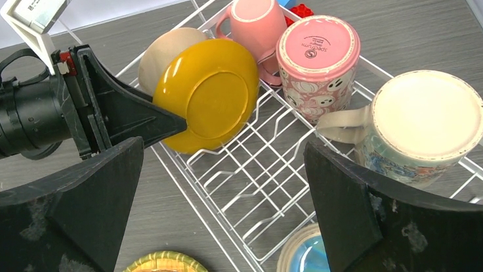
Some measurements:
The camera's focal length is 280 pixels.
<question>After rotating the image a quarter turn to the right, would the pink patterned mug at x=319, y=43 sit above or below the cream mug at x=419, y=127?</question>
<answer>above</answer>
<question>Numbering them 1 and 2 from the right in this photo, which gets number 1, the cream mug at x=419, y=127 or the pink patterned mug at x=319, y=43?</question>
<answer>the cream mug</answer>
